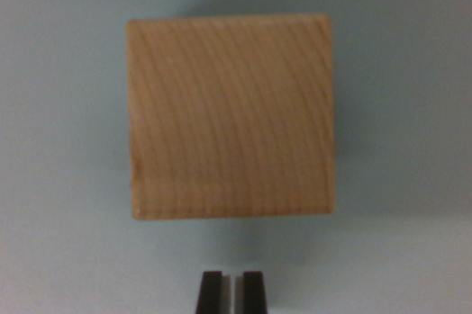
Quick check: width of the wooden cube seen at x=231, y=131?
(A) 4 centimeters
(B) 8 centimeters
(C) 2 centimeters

A

